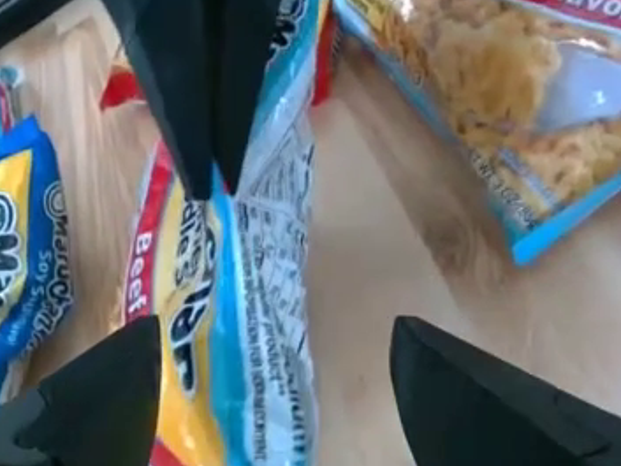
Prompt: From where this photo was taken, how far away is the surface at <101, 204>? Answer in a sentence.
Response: It's 25.9 cm away.

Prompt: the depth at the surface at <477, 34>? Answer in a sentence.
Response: That's 17.9 cm.

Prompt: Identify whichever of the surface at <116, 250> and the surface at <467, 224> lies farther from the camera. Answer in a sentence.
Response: My answer is the surface at <116, 250>.

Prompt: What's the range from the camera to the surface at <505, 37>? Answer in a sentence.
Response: The surface at <505, 37> sits about 17.5 cm away.

